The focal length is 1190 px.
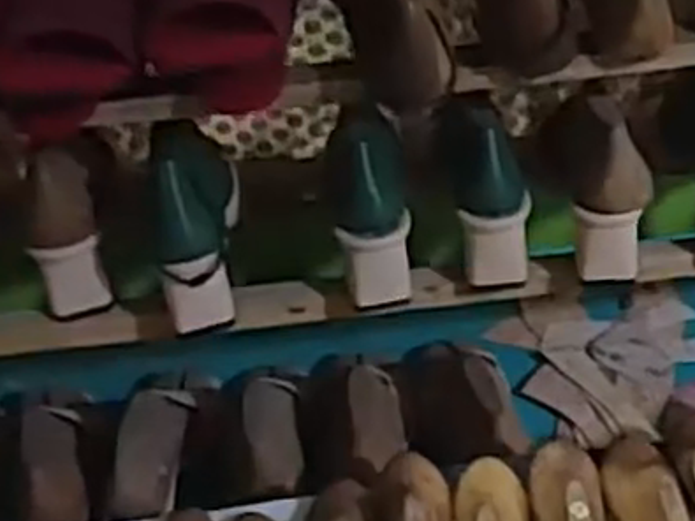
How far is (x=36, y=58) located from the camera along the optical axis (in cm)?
74.8

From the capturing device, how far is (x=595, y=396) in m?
1.153

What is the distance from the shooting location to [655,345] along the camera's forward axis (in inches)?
47.46

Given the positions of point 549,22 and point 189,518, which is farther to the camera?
point 189,518

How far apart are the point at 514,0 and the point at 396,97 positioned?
10.1cm

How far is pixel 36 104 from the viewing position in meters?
0.732

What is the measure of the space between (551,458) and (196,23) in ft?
1.312

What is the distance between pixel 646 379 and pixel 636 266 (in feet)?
1.020

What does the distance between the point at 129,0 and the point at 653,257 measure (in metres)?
0.444

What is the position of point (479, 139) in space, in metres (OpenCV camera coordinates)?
(0.099, -0.090, 0.885)

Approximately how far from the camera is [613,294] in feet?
4.179

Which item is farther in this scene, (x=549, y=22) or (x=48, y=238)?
(x=48, y=238)

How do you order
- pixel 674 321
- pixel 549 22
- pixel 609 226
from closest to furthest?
1. pixel 549 22
2. pixel 609 226
3. pixel 674 321

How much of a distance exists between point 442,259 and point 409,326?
201 mm

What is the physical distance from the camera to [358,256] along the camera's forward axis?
90.2 cm

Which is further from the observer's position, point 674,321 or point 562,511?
point 674,321

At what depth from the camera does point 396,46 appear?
758 mm

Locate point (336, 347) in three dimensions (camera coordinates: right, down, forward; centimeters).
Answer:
(-0.9, 9.0, 124.1)

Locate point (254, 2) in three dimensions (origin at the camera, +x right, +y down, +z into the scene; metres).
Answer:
(-0.058, -0.165, 0.771)

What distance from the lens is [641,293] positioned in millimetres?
1269

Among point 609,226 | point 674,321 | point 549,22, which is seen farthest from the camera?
point 674,321

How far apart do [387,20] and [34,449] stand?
0.515 metres

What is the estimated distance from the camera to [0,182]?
108.9cm
